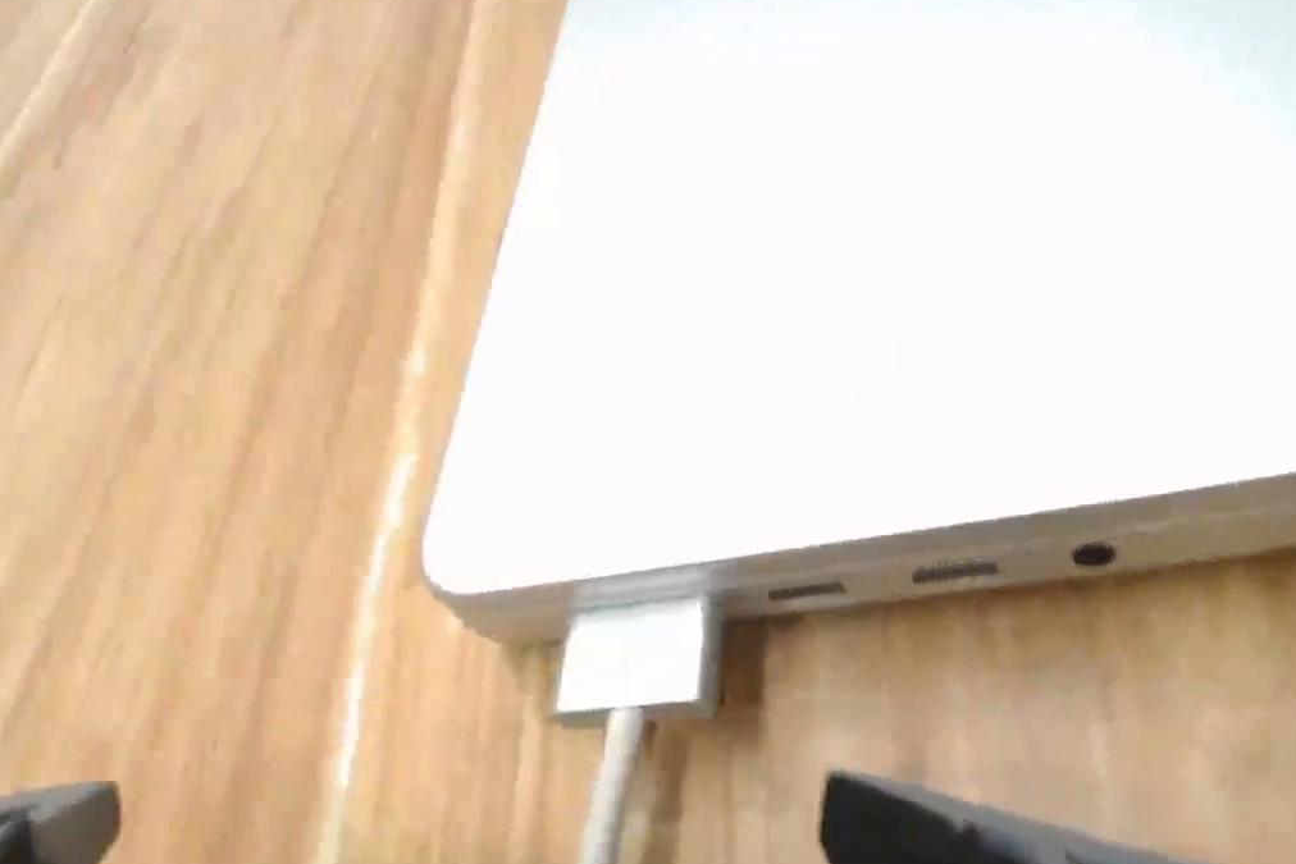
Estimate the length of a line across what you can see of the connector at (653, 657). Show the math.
Real size ≈ 1.7 cm
Edge pixels: (561, 662), (717, 654)
Size in pixels = sqrt((717 - 561)^2 + (662 - 654)^2) = 156 px
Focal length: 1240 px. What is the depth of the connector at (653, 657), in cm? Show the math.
Distance = focal length * real size / size in pixels = 1240 * 1.7 / 156 = 13.5 cm
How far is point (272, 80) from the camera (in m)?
0.32
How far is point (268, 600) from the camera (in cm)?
18.9
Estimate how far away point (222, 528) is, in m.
0.21
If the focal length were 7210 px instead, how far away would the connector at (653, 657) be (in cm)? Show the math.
Distance = focal length * real size / size in pixels = 7210 * 1.7 / 156 = 78.6 cm
